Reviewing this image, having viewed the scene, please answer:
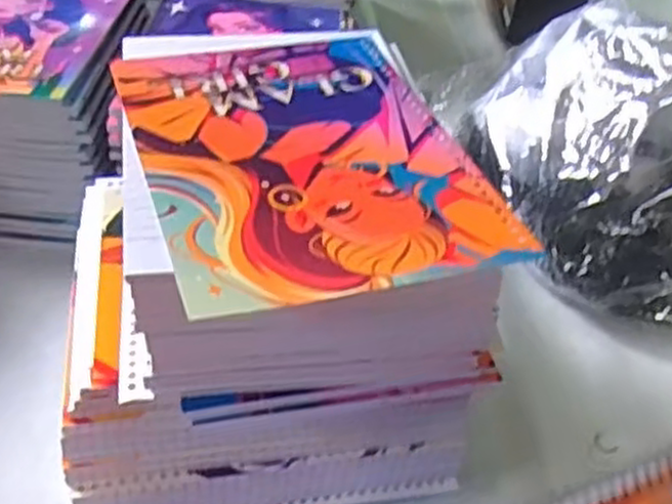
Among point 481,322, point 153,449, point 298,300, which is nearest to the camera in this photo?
point 298,300

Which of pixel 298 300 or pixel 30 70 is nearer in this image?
pixel 298 300

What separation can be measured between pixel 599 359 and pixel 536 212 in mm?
109

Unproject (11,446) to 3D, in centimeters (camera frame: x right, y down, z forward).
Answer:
(-18.7, 11.2, 44.5)

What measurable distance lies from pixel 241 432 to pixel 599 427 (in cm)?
24.3

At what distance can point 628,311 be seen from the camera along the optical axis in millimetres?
554

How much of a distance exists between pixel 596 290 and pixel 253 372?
30.4cm

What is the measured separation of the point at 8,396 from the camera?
479 mm

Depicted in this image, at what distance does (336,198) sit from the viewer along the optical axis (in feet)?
1.084

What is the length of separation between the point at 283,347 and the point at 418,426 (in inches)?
4.32

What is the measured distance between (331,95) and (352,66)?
0.031m

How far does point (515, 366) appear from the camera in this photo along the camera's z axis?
0.521 metres

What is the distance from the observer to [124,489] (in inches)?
14.51

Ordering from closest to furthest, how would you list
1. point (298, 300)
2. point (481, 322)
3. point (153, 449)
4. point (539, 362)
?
point (298, 300), point (481, 322), point (153, 449), point (539, 362)

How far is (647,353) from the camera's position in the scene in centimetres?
53.8

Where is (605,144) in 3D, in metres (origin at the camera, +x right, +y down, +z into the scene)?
(0.175, -0.069, 0.509)

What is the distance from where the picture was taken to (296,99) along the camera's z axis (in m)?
0.390

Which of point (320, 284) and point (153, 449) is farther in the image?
point (153, 449)

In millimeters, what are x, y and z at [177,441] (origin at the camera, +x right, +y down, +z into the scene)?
(-75, 90, 368)

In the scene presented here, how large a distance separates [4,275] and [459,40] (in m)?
0.540

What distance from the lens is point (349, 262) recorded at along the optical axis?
0.986 feet

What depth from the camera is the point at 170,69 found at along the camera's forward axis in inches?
15.80

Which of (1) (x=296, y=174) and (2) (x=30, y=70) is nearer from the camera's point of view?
(1) (x=296, y=174)
